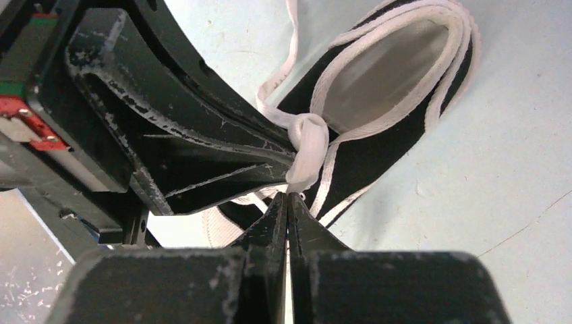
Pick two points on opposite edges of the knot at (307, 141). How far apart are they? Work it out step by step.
True span ≈ 3.9 cm
Opposite edges: (305, 189), (309, 113)
Apparent span = √((309 − 305)² + (189 − 113)²) = 76 px
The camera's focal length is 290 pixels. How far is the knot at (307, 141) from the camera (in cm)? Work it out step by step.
Depth = focal length × true span ÷ apparent span = 290 × 3.9 ÷ 76 = 14.9 cm
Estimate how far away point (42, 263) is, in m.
0.390
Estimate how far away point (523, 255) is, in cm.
20.2
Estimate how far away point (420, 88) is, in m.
0.128
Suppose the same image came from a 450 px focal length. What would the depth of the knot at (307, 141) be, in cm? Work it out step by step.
Depth = focal length × true span ÷ apparent span = 450 × 3.9 ÷ 76 = 23.1 cm
